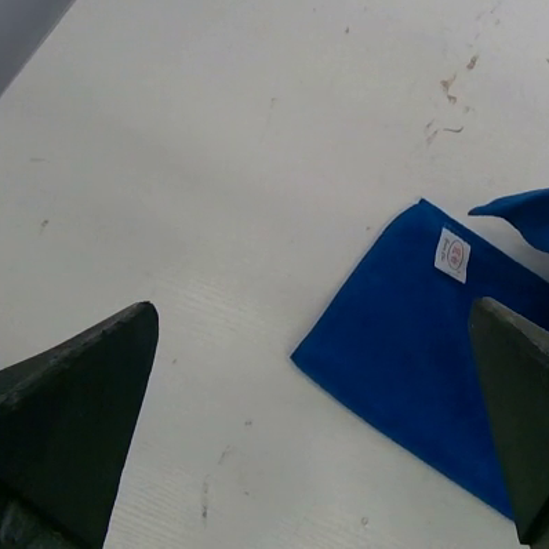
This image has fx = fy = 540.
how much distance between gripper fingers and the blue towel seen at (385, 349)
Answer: roughly 21.8 centimeters
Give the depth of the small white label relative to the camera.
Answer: Approximately 38.7 centimeters.
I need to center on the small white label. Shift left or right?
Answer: Hmm, right.
